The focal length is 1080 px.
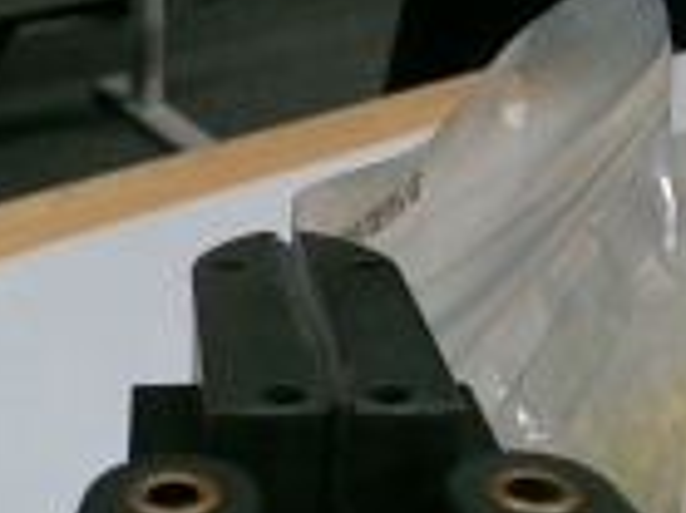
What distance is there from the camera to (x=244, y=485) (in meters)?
0.077

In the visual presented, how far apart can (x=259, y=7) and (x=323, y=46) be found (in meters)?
0.287

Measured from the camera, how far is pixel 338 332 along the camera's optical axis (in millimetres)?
98

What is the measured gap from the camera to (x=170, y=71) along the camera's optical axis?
2.379 metres

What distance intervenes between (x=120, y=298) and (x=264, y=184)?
0.421ft

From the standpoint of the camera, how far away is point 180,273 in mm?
483

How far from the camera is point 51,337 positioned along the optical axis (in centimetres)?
43.1

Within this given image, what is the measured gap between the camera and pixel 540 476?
0.267ft

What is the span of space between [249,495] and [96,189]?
518 millimetres

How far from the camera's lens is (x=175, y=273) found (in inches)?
19.00

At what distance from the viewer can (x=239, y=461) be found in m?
0.085

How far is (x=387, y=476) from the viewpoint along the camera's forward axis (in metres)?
0.086

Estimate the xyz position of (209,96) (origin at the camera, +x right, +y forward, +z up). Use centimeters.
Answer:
(-28.6, 229.0, 33.3)

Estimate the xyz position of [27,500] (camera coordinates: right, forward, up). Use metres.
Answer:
(-0.108, 0.351, -0.083)

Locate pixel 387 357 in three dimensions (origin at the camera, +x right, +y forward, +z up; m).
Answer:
(0.004, 0.094, -0.009)
